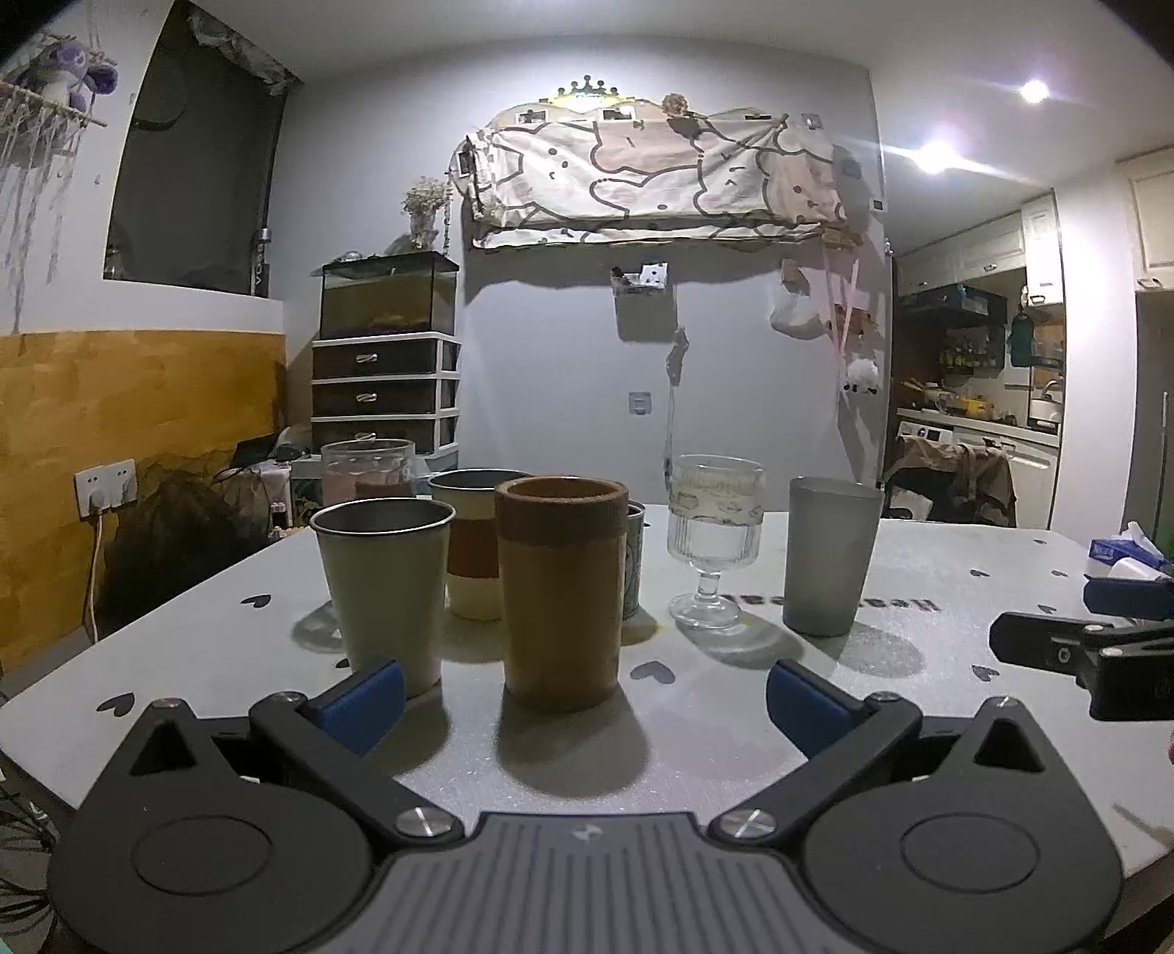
Looking at the gripper camera image, is the brown-sleeved cup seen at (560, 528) wider than 100 millimetres? Reply YES or NO.
NO
Along the camera's axes, how far is it from the brown-sleeved cup seen at (560, 528) to the grey tumbler seen at (833, 521) in each of left/right, up/down and forward/back? Report lengths in millimeters. Roughly is fine.
Right by 189 millimetres, then up by 7 millimetres, then forward by 97 millimetres
